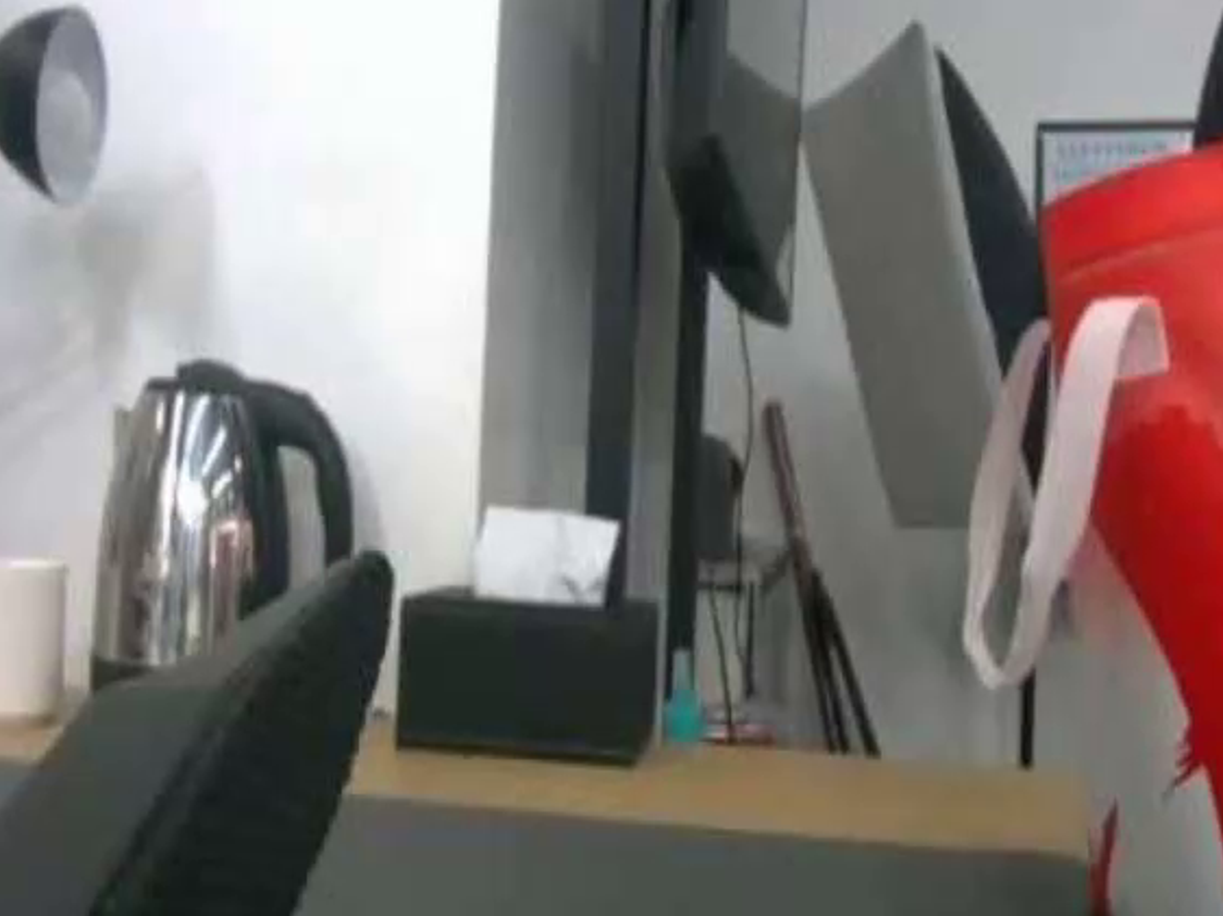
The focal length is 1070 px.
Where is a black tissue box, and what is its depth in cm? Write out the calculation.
Location: (503, 677)
Endpoints: (401, 668), (658, 684)
Size in pixels = sqrt((658 - 401)^2 + (684 - 668)^2) = 257 px
Actual size ≈ 20.8 cm
Distance from the camera = focal length * actual size / size in pixels = 1070 * 20.8 / 257 = 86.6 cm
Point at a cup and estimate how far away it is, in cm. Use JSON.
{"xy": [18, 601], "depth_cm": 83.2}
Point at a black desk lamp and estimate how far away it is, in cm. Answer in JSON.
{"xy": [31, 85], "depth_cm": 80.2}
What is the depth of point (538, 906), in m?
0.568
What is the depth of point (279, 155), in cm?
100.7
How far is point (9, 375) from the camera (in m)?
1.040
